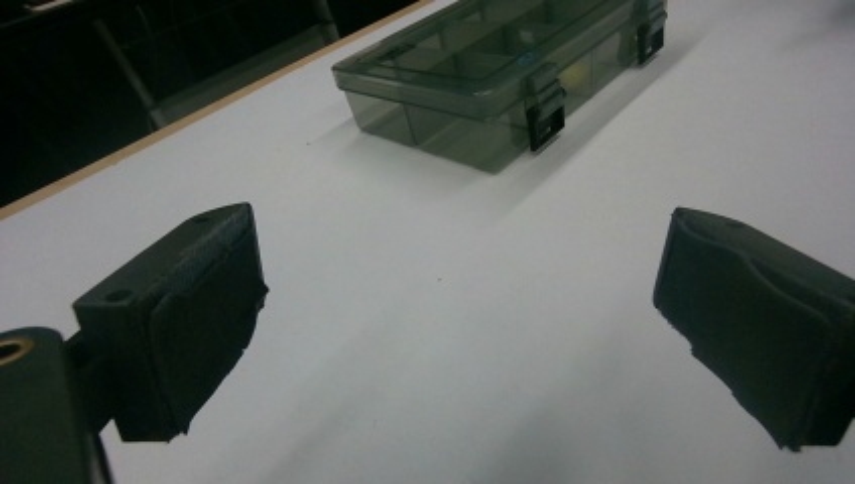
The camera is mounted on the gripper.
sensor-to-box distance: 21.4 cm
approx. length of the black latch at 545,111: 4.0 cm
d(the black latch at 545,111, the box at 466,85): 4.4 cm
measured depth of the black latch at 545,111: 22.4 cm
